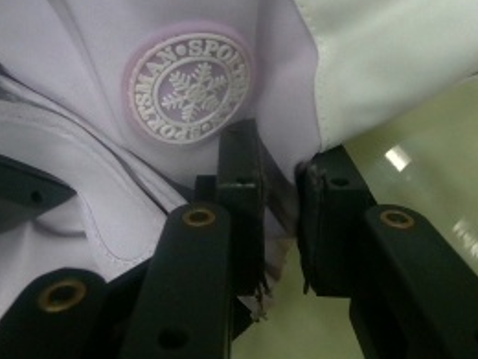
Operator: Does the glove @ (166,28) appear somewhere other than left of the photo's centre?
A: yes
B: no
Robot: B
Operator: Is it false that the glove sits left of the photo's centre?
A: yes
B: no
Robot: B
